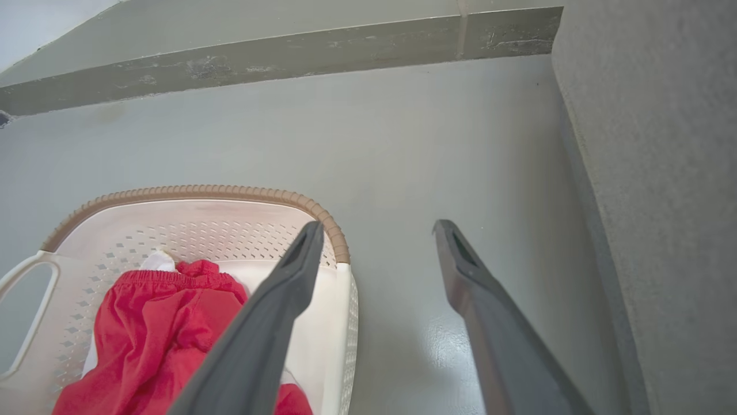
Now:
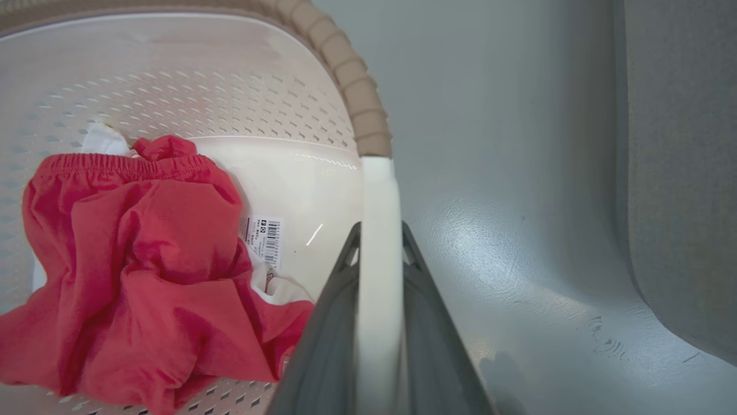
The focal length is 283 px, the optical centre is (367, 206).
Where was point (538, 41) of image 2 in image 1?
[483, 239]
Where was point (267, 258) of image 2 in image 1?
out of view
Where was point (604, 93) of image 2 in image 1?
[577, 308]
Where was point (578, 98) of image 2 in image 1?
[547, 316]
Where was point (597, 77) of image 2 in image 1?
[563, 286]
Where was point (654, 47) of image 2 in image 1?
[642, 314]
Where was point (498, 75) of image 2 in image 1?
[444, 285]
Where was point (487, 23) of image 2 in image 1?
[423, 219]
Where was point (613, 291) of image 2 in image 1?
out of view
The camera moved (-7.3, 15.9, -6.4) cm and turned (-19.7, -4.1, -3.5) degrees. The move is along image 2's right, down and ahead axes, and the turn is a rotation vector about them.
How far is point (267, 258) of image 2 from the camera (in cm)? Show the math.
Match in image 1: out of view, so can't triangulate
Estimated depth ≈ 21.6 cm
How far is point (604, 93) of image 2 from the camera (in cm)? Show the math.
Match in image 1: (577, 308)
Lens distortion: too large to triangulate
Estimated depth ≈ 34.0 cm
